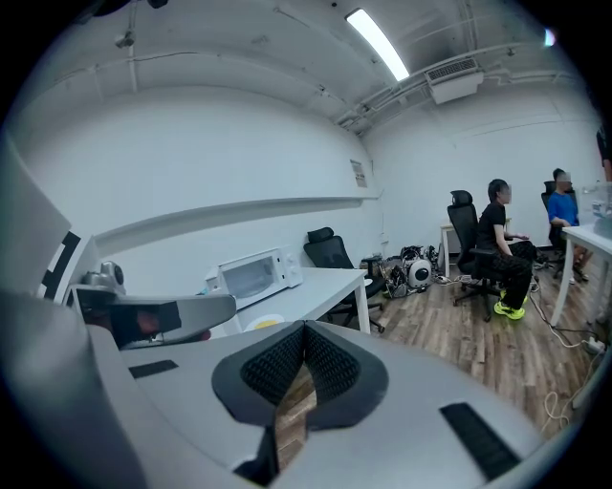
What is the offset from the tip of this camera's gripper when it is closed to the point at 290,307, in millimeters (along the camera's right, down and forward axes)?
(-67, 211, 505)

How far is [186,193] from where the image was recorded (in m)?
0.919

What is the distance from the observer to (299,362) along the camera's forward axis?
0.308 feet

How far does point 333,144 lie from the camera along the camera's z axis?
212.8 centimetres

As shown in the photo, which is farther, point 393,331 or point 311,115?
point 311,115

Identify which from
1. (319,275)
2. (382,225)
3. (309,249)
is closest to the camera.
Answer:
(319,275)

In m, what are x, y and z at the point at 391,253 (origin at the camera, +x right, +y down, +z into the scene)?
(1.906, 0.139, 2.993)

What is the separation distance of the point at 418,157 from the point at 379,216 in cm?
146.4

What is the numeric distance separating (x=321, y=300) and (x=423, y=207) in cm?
293.6

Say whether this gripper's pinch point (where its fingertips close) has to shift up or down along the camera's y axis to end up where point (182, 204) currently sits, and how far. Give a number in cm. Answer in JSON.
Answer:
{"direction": "up", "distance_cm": 38.6}

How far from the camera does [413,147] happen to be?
6.897ft

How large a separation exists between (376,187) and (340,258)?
223.5 centimetres

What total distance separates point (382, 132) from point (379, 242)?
7.980 feet

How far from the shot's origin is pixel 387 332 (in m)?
1.119

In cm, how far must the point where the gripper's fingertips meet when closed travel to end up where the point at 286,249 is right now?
72.0

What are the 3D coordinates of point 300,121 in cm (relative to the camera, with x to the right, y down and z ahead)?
(-9.1, -184.0, 172.2)

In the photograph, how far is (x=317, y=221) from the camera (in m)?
1.940

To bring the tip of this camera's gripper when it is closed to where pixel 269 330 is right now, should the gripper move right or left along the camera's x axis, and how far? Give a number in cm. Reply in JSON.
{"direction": "left", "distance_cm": 2.0}

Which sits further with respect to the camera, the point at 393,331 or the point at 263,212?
the point at 263,212

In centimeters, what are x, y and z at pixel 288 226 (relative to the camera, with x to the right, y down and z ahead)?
(-21.5, -23.7, 164.4)

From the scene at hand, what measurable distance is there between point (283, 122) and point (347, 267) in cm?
204.0

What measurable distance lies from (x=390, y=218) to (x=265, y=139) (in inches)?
109.52

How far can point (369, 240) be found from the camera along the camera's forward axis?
2.684m

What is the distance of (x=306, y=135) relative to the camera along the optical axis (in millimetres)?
1771

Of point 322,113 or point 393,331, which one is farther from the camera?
point 322,113

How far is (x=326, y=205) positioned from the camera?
6.759ft

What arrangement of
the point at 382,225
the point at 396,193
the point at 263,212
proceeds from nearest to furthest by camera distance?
the point at 263,212 → the point at 396,193 → the point at 382,225
